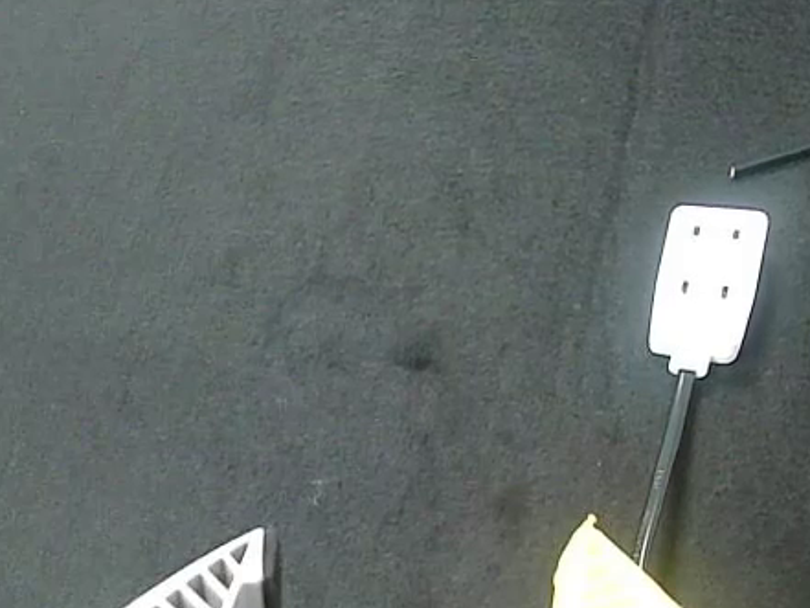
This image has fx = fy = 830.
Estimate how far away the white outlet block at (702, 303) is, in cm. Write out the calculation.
Real size ≈ 5.5 cm
Opposite edges: (689, 371), (721, 208)
Size in pixels = √((721 − 689)² + (371 − 208)²) = 166 px
Distance from the camera = focal length × real size ÷ size in pixels = 830 × 5.5 ÷ 166 = 27.5 cm
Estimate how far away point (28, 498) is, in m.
0.340
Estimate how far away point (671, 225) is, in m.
0.283
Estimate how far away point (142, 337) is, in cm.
35.4
